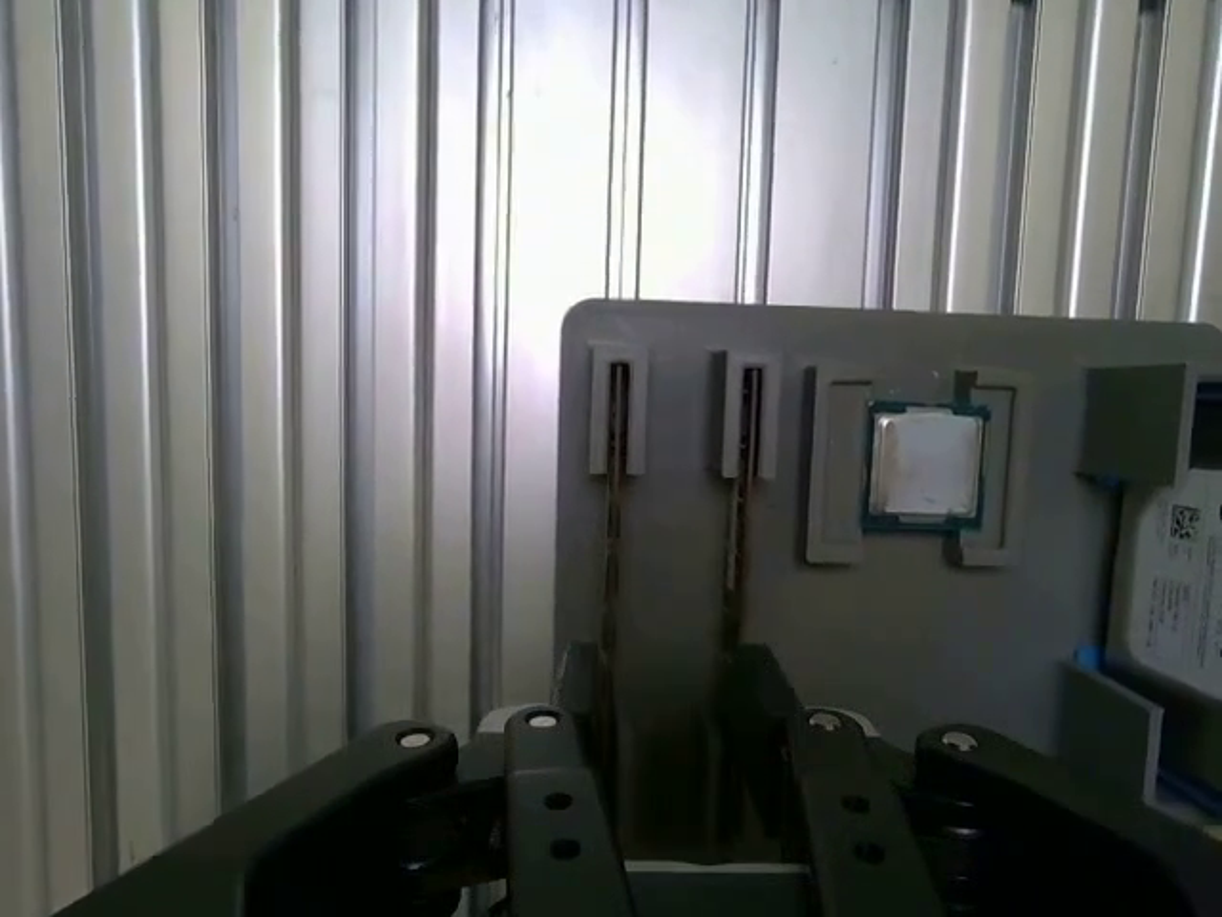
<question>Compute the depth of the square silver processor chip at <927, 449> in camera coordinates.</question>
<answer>Looks like 8.5 in.</answer>
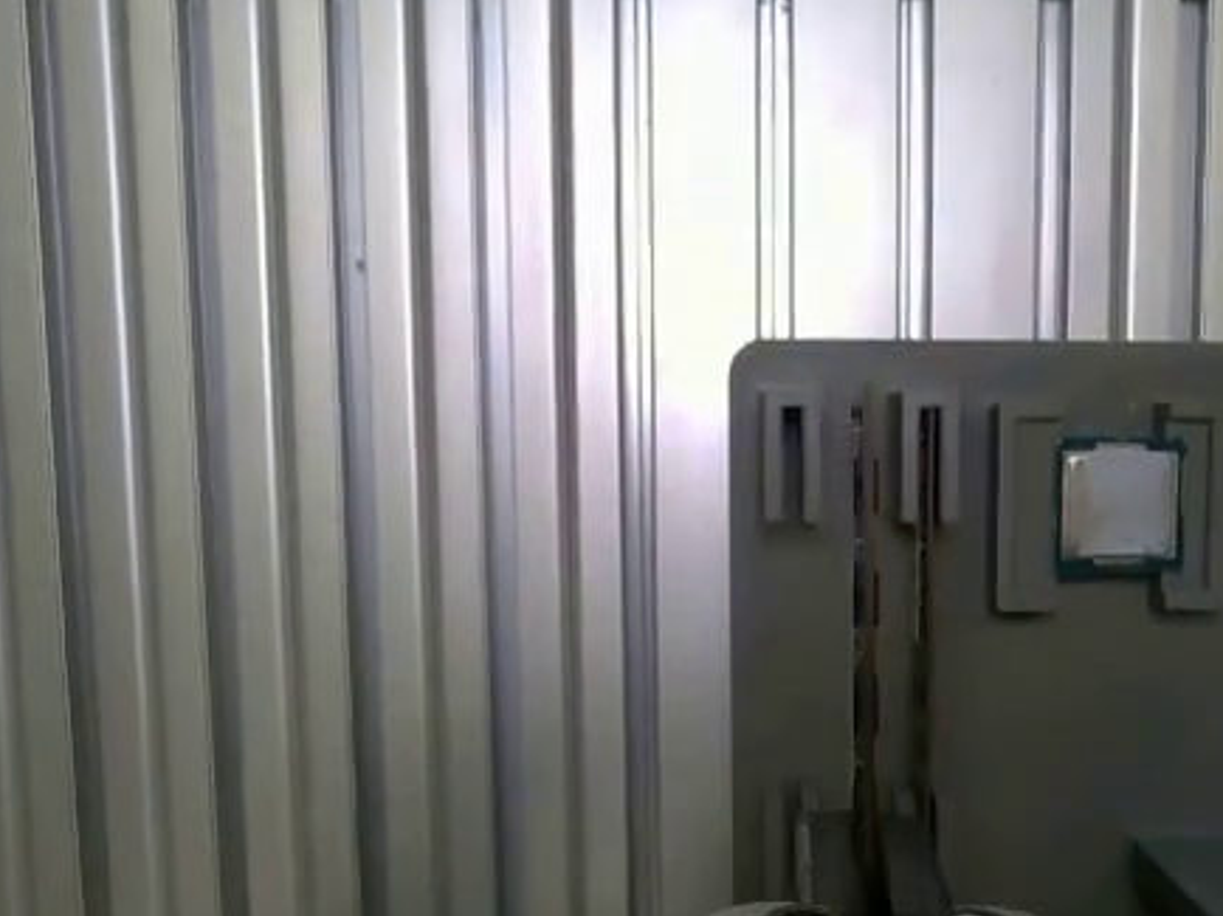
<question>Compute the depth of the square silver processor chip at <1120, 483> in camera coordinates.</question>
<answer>Looks like 11.7 in.</answer>
